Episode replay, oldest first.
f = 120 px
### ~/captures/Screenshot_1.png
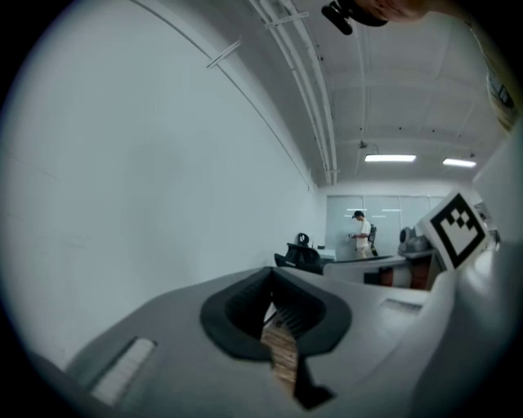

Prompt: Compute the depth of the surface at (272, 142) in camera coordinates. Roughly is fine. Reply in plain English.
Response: I'd say 53 inches.

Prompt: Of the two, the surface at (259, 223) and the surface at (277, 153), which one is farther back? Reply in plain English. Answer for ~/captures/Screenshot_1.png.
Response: the surface at (277, 153)

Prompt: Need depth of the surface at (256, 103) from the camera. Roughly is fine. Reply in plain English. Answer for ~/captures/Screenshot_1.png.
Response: Roughly 41 inches.

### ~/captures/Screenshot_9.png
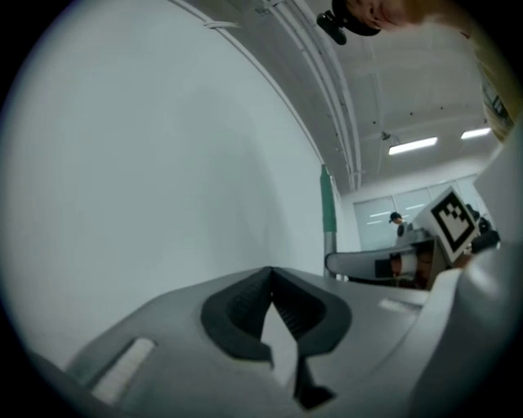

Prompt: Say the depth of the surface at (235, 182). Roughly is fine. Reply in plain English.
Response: The camera is 10 inches from the surface at (235, 182).

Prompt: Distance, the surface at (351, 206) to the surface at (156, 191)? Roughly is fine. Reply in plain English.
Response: Somewhere around 146 inches.

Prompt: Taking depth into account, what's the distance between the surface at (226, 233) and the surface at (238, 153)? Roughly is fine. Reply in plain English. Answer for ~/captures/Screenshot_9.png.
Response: About 7 inches apart.

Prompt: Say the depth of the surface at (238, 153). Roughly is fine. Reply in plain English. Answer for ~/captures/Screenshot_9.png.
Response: 10 inches from the camera.

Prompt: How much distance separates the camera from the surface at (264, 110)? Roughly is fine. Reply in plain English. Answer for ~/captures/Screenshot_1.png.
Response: Its depth is about 46 inches.

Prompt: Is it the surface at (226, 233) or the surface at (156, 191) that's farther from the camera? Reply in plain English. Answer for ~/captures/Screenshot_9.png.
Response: That would be the surface at (226, 233).

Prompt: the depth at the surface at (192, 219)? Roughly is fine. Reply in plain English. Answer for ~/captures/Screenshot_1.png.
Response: It's about 23 inches away.

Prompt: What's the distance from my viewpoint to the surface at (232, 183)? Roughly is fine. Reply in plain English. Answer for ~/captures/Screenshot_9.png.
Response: Roughly 9 inches.

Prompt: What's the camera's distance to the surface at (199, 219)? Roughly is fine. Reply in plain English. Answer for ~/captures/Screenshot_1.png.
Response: 24 inches.

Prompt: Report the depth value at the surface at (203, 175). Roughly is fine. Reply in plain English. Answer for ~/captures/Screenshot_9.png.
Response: Somewhere near 7 inches.

